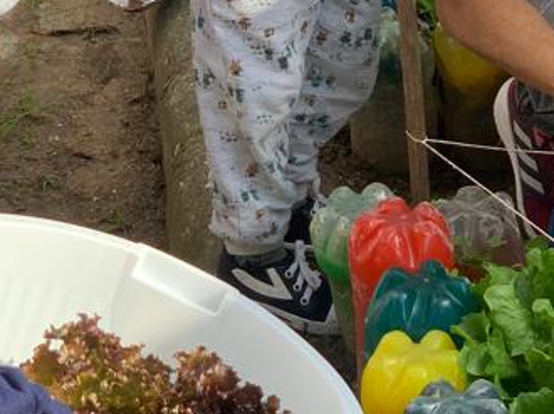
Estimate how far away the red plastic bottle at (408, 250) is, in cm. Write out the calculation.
Edges: (429, 202), (359, 367)
Actual size ≈ 26.9 cm
Size in pixels = √((429 - 359)² + (367 - 202)²) = 179 px
Focal length ≈ 1900 px
Depth = focal length × actual size / size in pixels = 1900 × 26.9 / 179 = 285.5 cm
